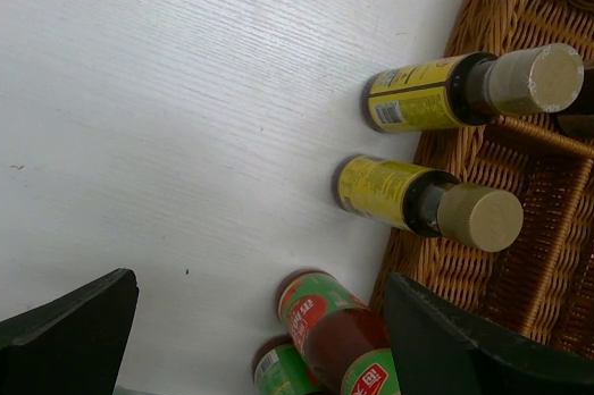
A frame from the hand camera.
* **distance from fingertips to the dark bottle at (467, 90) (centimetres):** 15.1
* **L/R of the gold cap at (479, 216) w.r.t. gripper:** right
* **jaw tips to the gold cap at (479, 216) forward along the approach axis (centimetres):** 4.3
